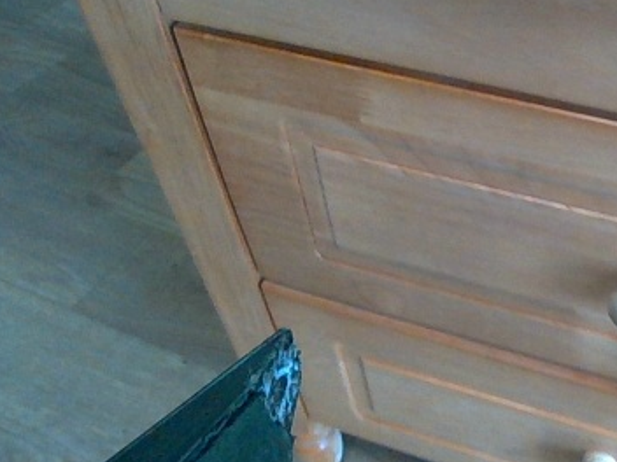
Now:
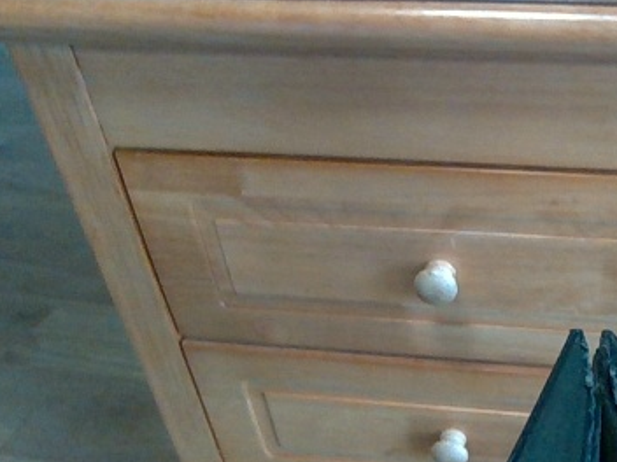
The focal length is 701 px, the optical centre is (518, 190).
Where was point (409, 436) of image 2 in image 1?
[541, 445]
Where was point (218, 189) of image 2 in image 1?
[324, 108]
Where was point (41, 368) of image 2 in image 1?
[122, 218]
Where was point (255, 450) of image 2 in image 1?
[342, 408]
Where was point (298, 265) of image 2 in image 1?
[432, 231]
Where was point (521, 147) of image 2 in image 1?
out of view
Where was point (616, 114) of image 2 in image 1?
out of view
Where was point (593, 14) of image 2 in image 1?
out of view
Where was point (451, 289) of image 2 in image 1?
out of view
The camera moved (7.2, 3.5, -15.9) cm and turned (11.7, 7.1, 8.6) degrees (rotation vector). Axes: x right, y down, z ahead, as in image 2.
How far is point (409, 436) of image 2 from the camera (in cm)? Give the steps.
Same point in image 1: (541, 445)
Lens distortion: small
Corrected for the turn = (541, 445) rotated by (-11.7, -7.1, -8.6) degrees = (505, 622)
Parallax in y = 622 − 436 = 186 px
Pixels from centre = 622 − 190 = 432 px
Depth = (focal length × move down − pixels from centre × move ahead) ÷ parallax = (701 × 3.5 − 432 × (-15.9)) ÷ 186 = (2453.5 − (-6868.8)) ÷ 186 = 9322.3 ÷ 186 = 50.1 cm
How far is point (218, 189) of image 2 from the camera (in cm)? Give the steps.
Same point in image 1: (324, 108)
Lens distortion: small
Corrected for the turn = (324, 108) rotated by (-11.7, -7.1, -8.6) degrees = (227, 289)
Parallax in y = 289 − 189 = 100 px
Pixels from centre = 289 − 190 = 99 px
Depth = (focal length × move down − pixels from centre × move ahead) ÷ parallax = (701 × 3.5 − 99 × (-15.9)) ÷ 100 = (2453.5 − (-1574.1)) ÷ 100 = 4027.6 ÷ 100 = 40.3 cm
